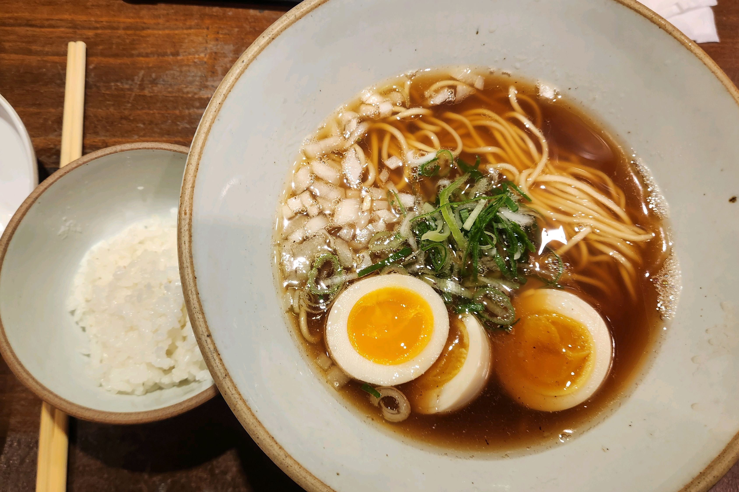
What's the minimum gripper opening that fits around the soft-boiled egg half near (553,350) in centimeters? Just the number.
4.3
Estimate depth: the soft-boiled egg half near (553,350). I need it in centimeters. Just the number.
17.1
